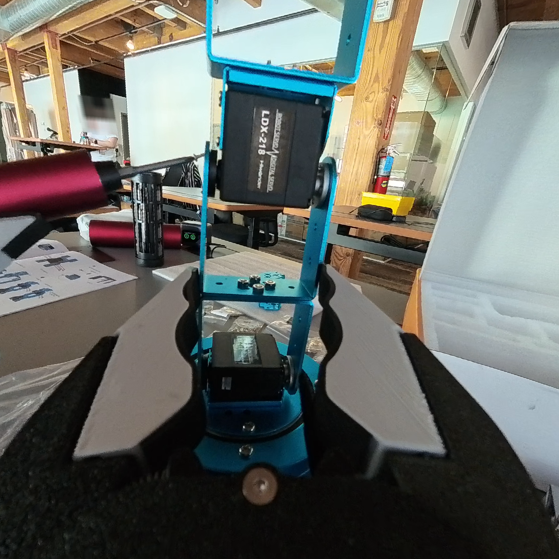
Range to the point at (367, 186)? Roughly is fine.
257 cm
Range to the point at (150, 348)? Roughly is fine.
8 cm
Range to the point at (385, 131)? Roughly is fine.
251 cm
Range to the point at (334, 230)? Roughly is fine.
140 cm
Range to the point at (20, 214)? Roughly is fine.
9 cm
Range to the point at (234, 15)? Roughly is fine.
470 cm
